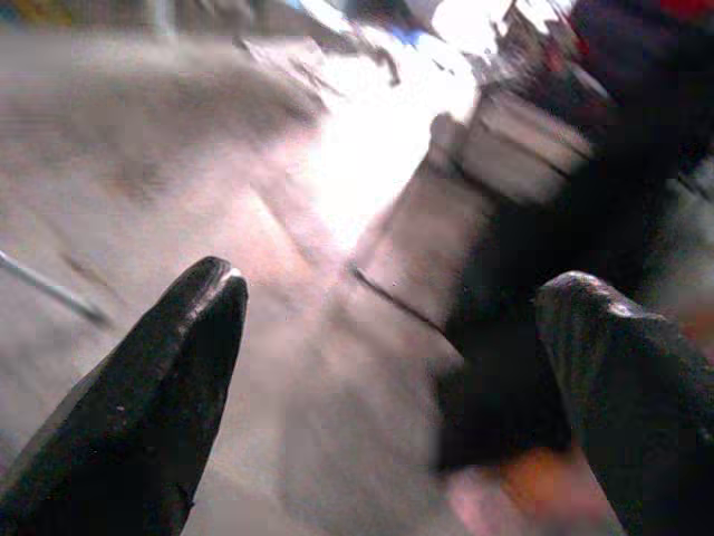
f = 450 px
Estimate depth: the spot at pixel (384,509). Use centimetres. 81 centimetres
Depth reading at the spot at pixel (365,467)? Use centimetres. 83 centimetres
Distance, the spot at pixel (639,499) to the spot at pixel (84,413)? Use centimetres. 8 centimetres
